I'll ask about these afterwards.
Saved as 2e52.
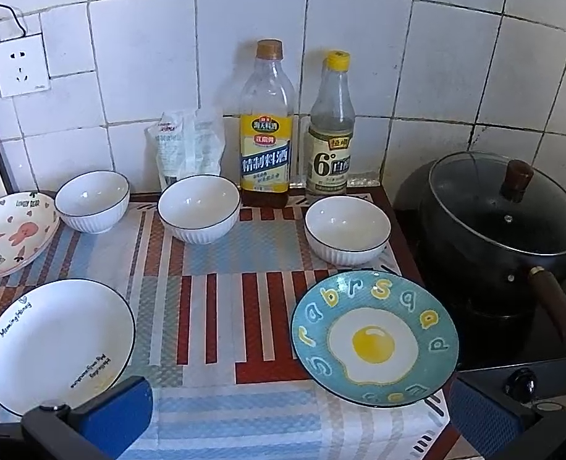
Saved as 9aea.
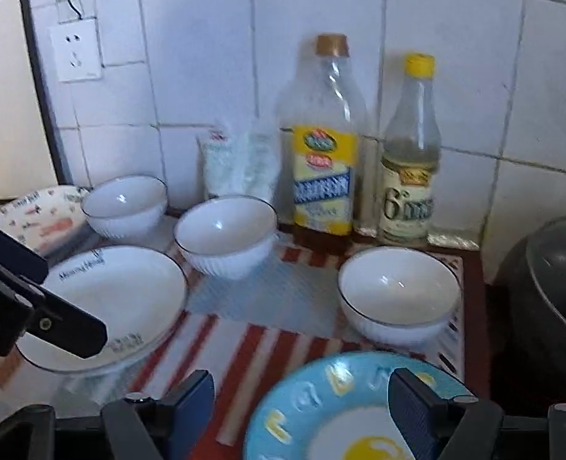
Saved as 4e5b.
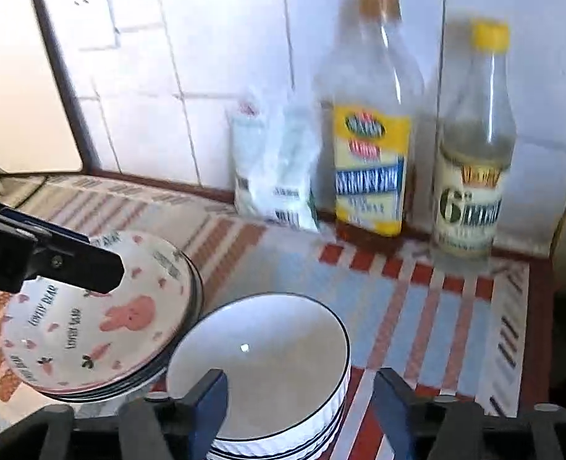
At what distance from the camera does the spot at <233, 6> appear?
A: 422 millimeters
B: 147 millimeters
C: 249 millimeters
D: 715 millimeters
A: 422 millimeters
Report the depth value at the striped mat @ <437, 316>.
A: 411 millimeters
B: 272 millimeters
A: 411 millimeters
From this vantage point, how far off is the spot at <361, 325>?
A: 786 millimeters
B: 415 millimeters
B: 415 millimeters
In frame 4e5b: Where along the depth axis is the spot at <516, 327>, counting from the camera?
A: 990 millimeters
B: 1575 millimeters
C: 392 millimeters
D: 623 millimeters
C: 392 millimeters
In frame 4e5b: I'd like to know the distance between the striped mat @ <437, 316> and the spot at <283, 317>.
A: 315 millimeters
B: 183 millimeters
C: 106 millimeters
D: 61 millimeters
B: 183 millimeters
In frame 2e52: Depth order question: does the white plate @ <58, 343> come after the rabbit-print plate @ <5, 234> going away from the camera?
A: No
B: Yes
A: No
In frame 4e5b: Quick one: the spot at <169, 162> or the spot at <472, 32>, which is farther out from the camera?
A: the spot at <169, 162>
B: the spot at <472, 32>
A: the spot at <169, 162>
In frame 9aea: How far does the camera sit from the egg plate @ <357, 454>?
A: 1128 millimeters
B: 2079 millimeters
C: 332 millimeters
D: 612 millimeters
C: 332 millimeters
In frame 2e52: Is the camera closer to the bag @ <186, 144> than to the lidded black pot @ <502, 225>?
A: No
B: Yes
A: No
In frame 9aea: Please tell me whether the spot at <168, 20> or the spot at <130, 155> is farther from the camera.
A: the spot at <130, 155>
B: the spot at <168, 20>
A: the spot at <130, 155>
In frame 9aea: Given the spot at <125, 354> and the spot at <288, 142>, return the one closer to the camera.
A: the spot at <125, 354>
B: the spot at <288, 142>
A: the spot at <125, 354>
